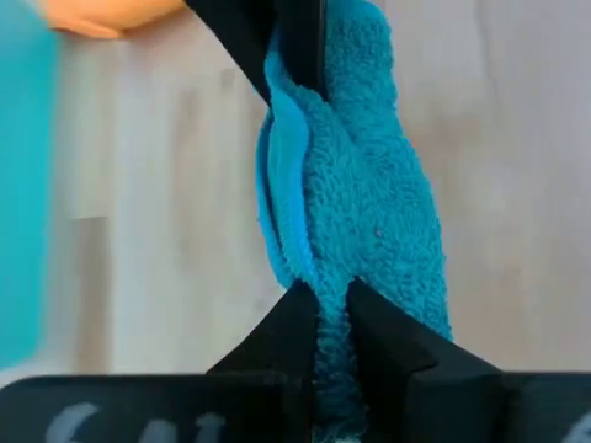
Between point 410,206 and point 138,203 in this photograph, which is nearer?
point 410,206

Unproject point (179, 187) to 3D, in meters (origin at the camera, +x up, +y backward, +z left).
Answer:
(0.020, -0.230, 0.068)

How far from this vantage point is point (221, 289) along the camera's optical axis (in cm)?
21.2

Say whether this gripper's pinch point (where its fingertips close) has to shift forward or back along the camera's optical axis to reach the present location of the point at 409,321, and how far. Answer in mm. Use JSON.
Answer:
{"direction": "back", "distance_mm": 33}

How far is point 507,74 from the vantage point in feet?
0.619

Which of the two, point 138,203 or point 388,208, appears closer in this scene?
point 388,208

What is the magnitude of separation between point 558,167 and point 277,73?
0.137 metres

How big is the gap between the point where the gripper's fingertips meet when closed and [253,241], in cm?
10.7

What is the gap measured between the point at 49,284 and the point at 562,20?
0.315 meters

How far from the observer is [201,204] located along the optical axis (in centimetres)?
22.4

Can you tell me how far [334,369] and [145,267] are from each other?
0.173m

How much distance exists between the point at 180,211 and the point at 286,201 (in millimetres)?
140

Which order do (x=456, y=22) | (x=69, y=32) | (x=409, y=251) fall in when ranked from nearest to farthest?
1. (x=409, y=251)
2. (x=456, y=22)
3. (x=69, y=32)

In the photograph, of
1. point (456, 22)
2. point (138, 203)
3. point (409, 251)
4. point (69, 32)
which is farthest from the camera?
point (69, 32)

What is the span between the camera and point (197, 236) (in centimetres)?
22.1

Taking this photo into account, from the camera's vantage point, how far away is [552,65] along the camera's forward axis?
18.4 centimetres

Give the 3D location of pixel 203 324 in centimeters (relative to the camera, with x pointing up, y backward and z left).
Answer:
(-5.5, -21.2, 4.9)

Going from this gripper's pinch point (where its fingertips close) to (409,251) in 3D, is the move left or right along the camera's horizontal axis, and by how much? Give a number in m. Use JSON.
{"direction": "right", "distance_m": 0.022}

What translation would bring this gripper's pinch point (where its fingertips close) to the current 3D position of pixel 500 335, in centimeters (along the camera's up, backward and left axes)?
(-2.9, -6.3, -8.0)

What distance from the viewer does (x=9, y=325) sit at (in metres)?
0.247

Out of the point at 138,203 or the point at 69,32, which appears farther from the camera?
the point at 69,32

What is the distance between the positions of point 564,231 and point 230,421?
183 millimetres

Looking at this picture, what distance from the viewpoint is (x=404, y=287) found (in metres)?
0.101

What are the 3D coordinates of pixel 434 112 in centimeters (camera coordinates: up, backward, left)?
(5.3, -19.6, -6.7)

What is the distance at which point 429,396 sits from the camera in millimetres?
50

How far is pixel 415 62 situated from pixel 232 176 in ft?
0.369

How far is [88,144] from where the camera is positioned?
0.839 ft
